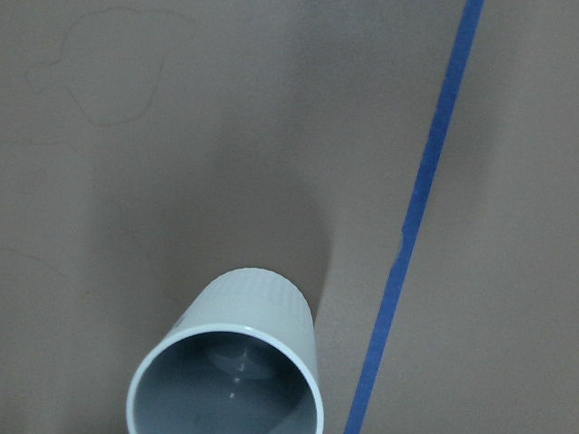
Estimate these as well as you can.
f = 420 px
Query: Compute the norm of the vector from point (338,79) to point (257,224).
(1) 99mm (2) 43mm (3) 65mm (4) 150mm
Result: (1) 99mm
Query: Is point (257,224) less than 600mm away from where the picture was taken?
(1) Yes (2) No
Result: (1) Yes
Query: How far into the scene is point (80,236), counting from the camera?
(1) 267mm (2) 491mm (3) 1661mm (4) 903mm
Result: (1) 267mm
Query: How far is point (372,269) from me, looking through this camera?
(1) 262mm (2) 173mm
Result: (1) 262mm
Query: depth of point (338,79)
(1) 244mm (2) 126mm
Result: (1) 244mm
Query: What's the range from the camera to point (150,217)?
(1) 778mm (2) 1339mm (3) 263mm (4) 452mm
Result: (3) 263mm
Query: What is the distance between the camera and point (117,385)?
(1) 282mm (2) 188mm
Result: (1) 282mm
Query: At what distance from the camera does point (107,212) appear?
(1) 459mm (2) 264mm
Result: (2) 264mm
